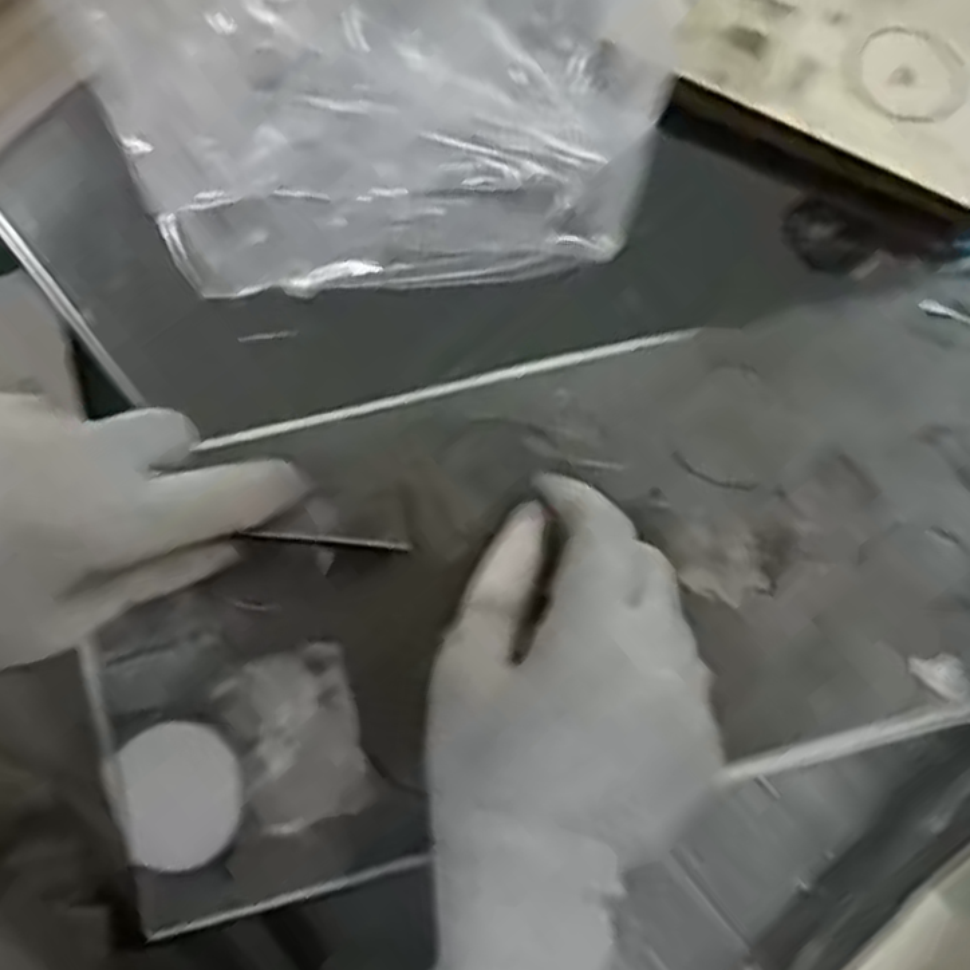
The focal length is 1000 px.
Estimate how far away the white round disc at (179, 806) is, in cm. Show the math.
Endpoints: (177, 720), (177, 873)
Actual size ≈ 4.8 cm
Size in pixels = 873 - 720 = 153 px
Depth = focal length × actual size / size in pixels = 1000 × 4.8 / 153 = 31.4 cm
